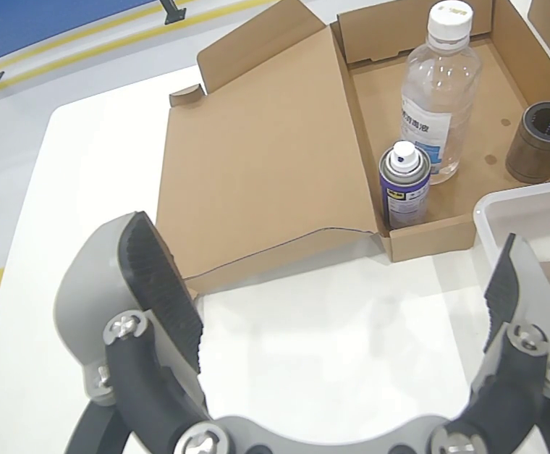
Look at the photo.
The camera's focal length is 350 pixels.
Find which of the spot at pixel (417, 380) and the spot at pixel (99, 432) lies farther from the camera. Looks like the spot at pixel (417, 380).
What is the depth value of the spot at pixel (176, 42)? Looks like 87.6 inches.
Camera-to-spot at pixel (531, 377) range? It's 2.7 inches away.
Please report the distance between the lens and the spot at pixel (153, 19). It's about 94.1 inches away.
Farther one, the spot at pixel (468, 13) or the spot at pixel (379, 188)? Looks like the spot at pixel (379, 188).
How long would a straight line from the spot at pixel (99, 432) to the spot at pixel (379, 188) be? Just about 13.2 inches.
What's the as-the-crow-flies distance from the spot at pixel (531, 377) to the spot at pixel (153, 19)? 112.9 inches
